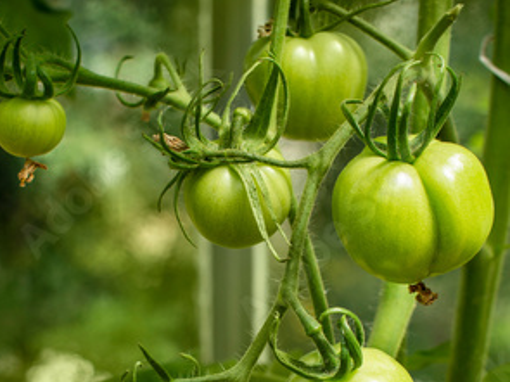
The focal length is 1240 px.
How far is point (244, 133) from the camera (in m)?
0.45
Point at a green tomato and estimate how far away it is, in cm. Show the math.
Position in the image: (414, 211)
Endpoints: (334, 223), (491, 199)
Size in the image = √((491 − 334)² + (223 − 199)²) = 159 px
Real size ≈ 5.4 cm
Distance from the camera = focal length × real size / size in the image = 1240 × 5.4 / 159 = 42.1 cm
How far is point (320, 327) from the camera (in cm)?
42.6
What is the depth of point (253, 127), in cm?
44.8
